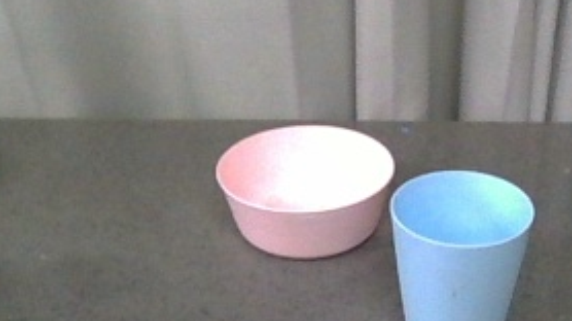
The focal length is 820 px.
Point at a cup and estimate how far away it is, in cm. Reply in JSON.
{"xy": [461, 225], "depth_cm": 48.8}
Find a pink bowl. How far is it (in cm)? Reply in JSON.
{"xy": [305, 186], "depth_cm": 61.9}
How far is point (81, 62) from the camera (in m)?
0.74
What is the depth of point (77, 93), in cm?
75.1
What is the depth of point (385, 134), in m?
0.72
